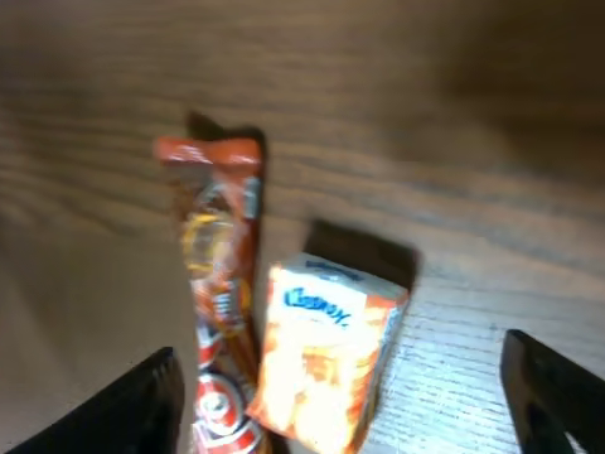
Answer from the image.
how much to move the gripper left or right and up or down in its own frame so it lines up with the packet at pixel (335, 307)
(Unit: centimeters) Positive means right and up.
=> 0.2, -2.0
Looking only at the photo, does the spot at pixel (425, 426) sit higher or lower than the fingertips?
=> lower
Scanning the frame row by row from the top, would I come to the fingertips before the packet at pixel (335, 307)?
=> no
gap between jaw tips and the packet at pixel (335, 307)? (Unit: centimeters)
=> 5.9
